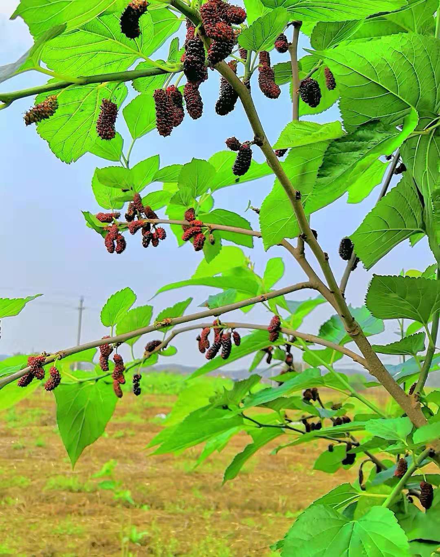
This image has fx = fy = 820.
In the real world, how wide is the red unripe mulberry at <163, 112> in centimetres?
1.0 cm
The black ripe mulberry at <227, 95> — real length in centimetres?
3.0 cm
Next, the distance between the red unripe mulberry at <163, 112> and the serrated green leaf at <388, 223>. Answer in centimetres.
17.6 cm
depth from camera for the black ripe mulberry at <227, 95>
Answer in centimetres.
44.7 cm
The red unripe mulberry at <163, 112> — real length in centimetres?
2.8 cm
